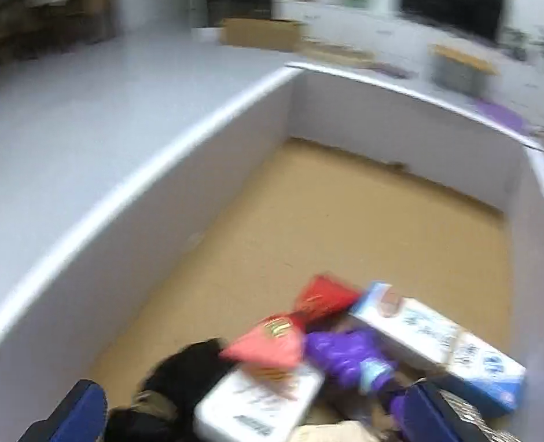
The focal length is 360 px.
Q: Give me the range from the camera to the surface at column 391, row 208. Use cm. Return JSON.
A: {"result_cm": 33.9}
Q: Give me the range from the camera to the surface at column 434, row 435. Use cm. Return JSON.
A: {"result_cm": 7.7}
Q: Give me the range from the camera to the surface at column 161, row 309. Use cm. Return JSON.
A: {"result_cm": 24.5}
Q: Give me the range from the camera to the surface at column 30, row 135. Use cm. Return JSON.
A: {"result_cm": 173.3}
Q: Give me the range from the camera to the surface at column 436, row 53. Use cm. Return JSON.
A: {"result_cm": 218.5}
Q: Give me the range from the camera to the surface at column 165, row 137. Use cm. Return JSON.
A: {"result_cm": 164.0}
